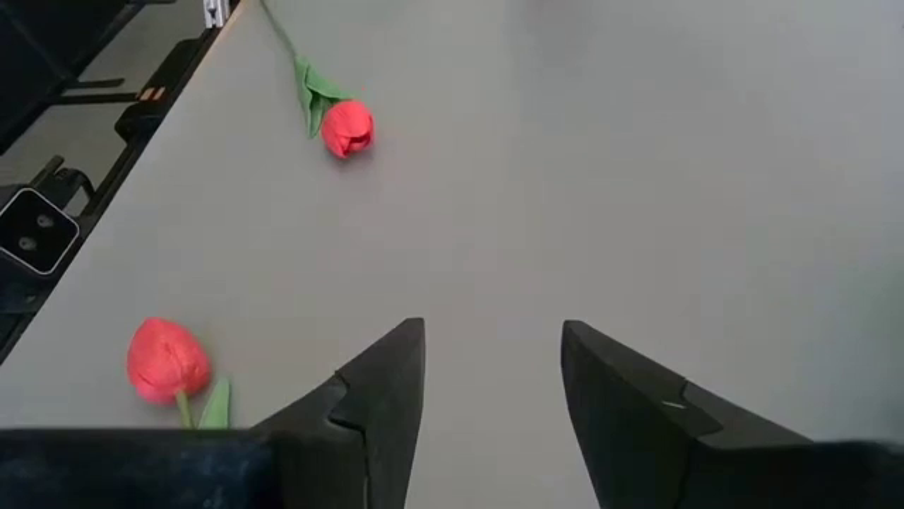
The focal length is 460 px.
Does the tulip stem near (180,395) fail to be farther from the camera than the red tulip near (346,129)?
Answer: yes
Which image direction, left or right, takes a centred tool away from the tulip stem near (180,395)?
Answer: right
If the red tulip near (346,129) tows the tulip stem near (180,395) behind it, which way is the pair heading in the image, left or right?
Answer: right
